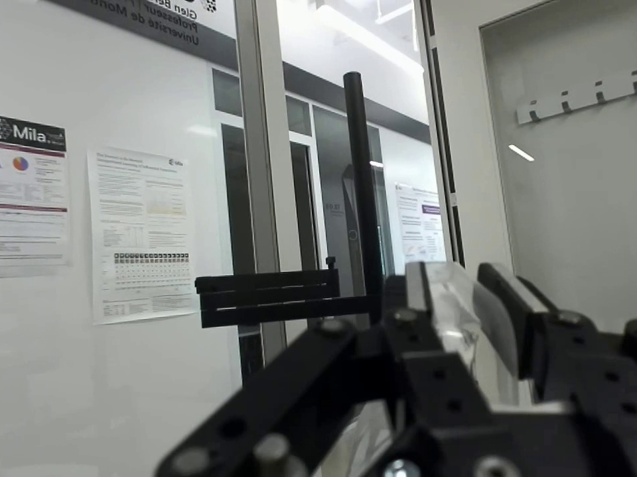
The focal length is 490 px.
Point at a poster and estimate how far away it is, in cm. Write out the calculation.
Location: (143, 275)
Opposite edges: (137, 152), (146, 318)
Apparent span = √((146 - 137)² + (318 - 152)²) = 166 px
Real span ≈ 84.7 cm
Distance from the camera = focal length · real span / apparent span = 490 · 84.7 / 166 = 250.0 cm
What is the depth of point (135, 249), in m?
2.428
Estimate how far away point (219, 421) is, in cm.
9.0
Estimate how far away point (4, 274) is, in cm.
194.6
